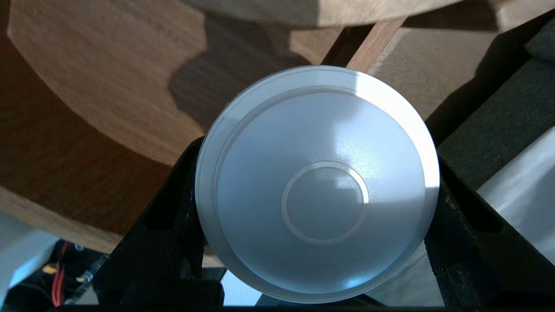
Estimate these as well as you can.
Guess how far point <531, 210> is from the lens.
(A) 269.5 cm
(B) 39.9 cm
(C) 142.6 cm
(D) 75.5 cm
Answer: B
Estimate the camera's range to point <538, 215>.
(A) 12.0 cm
(B) 21.7 cm
(C) 6.7 cm
(D) 38.9 cm
Answer: D
What distance separates point <428, 297> from the camera?
(A) 14.4 cm
(B) 27.0 cm
(C) 50.6 cm
Answer: C
